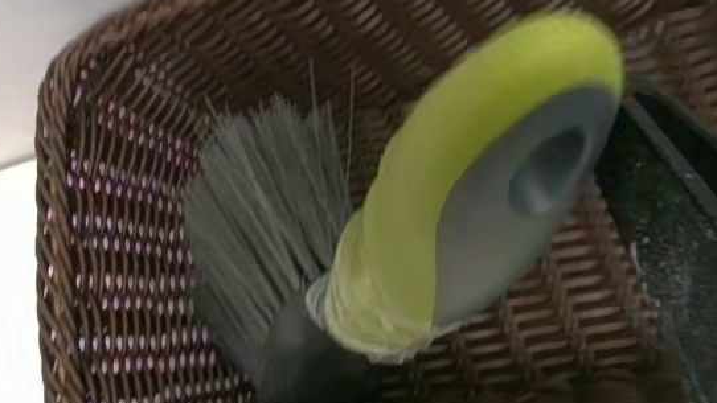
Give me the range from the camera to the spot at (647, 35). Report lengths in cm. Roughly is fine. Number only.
34
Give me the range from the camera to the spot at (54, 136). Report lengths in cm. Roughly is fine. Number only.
33
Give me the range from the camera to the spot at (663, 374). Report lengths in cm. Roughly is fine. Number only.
31
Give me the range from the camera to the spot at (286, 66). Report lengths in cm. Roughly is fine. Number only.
35
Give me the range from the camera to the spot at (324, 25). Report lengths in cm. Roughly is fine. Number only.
33
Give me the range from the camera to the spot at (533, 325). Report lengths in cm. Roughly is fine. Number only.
34
